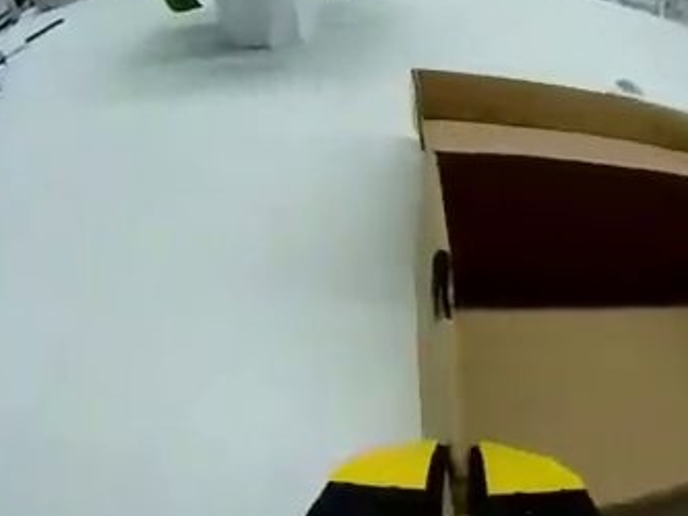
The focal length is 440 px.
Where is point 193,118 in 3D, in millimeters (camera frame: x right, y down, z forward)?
(-155, -132, 398)

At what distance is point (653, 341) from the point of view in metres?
0.20

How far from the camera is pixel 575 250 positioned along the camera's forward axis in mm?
213

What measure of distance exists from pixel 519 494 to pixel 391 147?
1.009ft

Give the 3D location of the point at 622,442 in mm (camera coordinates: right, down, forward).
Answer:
(126, 91, 162)

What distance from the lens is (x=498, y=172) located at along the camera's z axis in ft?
0.62

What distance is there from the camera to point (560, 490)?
7.3 centimetres

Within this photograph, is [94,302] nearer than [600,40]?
Yes

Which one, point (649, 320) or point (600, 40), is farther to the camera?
point (600, 40)

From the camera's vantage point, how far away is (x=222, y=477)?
0.19 meters

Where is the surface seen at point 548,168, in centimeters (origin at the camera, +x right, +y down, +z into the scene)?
(9.4, -4.2, 18.4)

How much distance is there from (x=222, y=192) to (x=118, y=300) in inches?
4.42

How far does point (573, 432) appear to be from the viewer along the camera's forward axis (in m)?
0.17

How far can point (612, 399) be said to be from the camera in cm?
17.9

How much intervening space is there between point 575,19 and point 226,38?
61.0cm

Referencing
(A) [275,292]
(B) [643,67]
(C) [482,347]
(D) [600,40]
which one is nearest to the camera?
(C) [482,347]

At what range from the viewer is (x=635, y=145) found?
0.29 m

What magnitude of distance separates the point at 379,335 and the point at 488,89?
202mm

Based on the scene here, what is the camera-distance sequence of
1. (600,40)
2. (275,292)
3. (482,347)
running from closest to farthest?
(482,347) → (275,292) → (600,40)

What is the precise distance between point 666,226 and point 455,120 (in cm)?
17.5

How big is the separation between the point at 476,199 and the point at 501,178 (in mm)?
16

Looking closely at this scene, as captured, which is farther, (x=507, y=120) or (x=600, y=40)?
(x=600, y=40)

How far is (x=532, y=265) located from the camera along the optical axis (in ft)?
0.73
